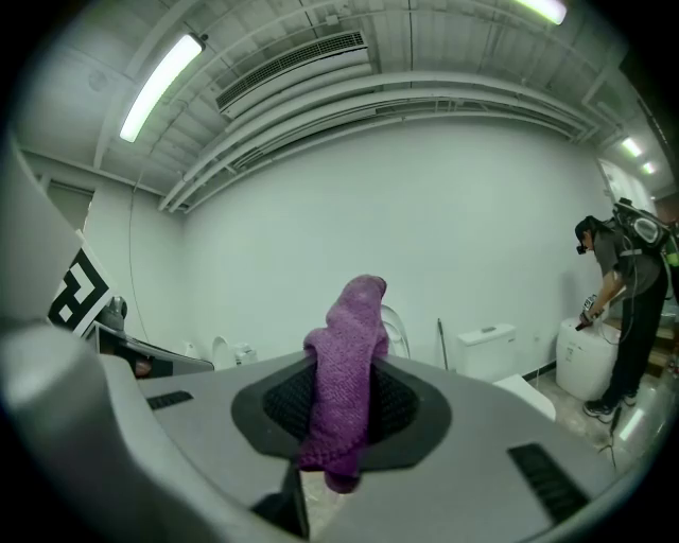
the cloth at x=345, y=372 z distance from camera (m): 0.08
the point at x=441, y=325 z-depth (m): 1.07
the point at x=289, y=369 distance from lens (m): 0.07
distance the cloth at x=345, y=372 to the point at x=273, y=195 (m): 1.86
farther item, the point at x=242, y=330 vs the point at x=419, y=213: point at x=242, y=330
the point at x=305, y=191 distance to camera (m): 1.45
